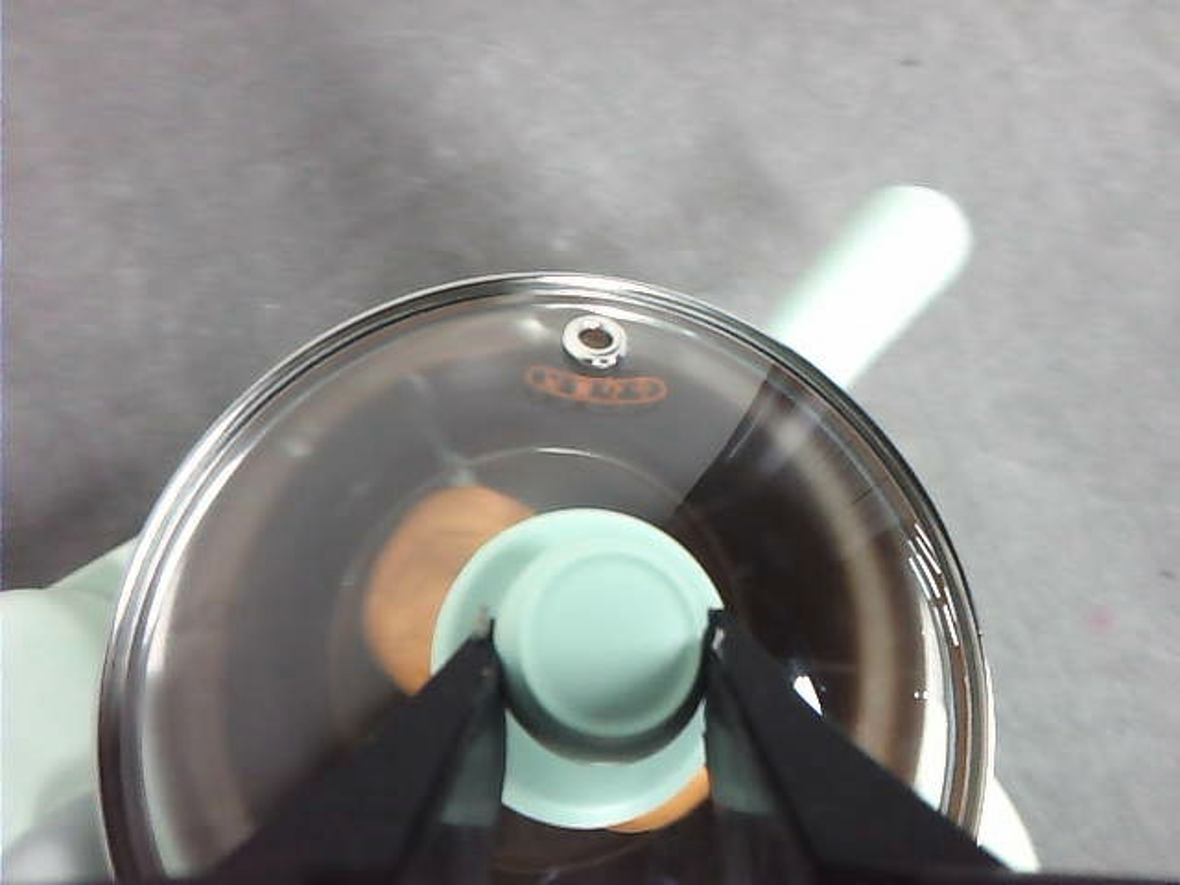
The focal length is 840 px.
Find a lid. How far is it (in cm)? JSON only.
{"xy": [555, 408], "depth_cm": 18.3}
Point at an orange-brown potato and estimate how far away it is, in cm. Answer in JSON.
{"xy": [428, 578], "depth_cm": 18.1}
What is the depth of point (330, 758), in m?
0.17
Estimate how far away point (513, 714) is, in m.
0.10
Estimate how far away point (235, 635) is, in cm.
16.4
